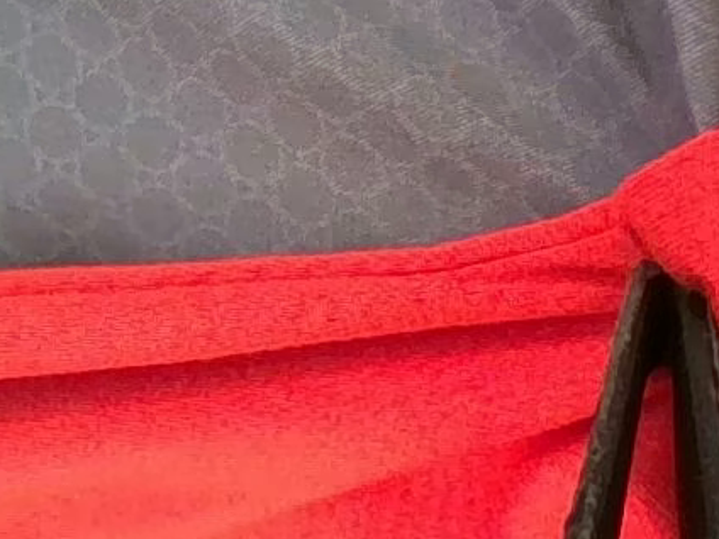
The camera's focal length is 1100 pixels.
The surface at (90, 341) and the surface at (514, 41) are 6.4cm apart.
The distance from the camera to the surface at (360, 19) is 14.9cm.
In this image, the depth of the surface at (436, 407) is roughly 13.6cm.
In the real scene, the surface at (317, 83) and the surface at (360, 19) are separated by 1.0cm, point to point.
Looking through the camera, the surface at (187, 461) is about 14.4cm away.
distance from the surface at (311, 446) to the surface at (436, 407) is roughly 1.6cm
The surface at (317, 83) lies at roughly 15.1cm from the camera.
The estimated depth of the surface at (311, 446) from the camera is 14.0cm.
